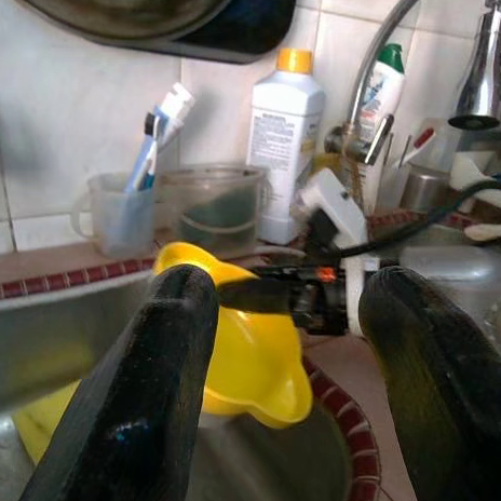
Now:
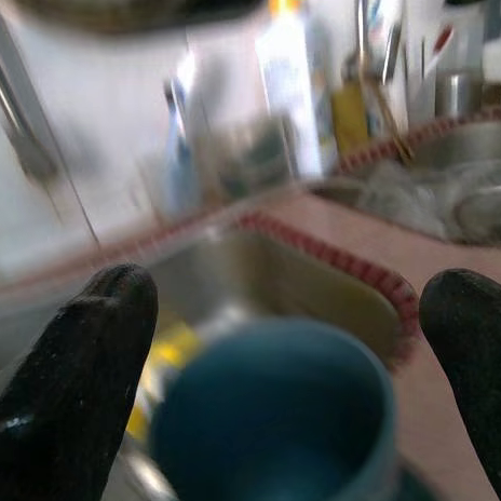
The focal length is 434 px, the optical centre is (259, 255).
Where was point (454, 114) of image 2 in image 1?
[415, 210]
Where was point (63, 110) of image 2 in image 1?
[17, 98]
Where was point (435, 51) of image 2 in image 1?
[415, 146]
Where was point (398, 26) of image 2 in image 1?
[392, 117]
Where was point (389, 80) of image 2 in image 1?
[370, 162]
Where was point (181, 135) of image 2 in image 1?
[150, 166]
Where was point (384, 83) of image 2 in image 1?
[365, 164]
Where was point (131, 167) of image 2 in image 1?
[80, 181]
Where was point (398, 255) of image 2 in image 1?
[358, 375]
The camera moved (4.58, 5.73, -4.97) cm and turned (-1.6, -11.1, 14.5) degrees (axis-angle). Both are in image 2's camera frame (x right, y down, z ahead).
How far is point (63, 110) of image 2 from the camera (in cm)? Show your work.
Same point in image 1: (17, 98)
Lens distortion: small
With the camera's turn undone = (17, 98) rotated by (1.6, 11.1, -14.5) degrees = (86, 149)
Parallax in y = 149 − 110 = 39 px
Pixels from centre = 149 − 255 = -106 px
Depth = (focal length × move down − pixels from centre × move ahead) / parallax = (434 × 5.73 − (-106) × (-4.97)) / 39 = (2486.82 − 526.82) / 39 = 1960 / 39 = 50.3 cm
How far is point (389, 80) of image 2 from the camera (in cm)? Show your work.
Same point in image 1: (370, 162)
Lens distortion: small
With the camera's turn undone = (370, 162) rotated by (1.6, 11.1, -14.5) degrees = (434, 105)
Parallax in x = 434 − 389 = 45 px
Pixels from centre = 434 − 259 = 175 px
Depth = (focal length × move right − pixels from centre × move ahead) / parallax = (434 × 4.58 − 175 × (-4.97)) / 45 = (1987.72 − (-869.75)) / 45 = 2857.47 / 45 = 63.5 cm
